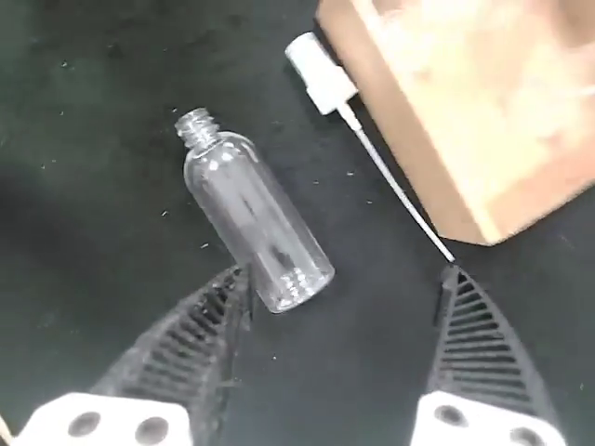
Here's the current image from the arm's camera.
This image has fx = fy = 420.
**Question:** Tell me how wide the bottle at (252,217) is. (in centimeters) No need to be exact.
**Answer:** 4

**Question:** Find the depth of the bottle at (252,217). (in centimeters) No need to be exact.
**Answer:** 21

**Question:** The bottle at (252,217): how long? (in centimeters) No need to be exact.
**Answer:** 11

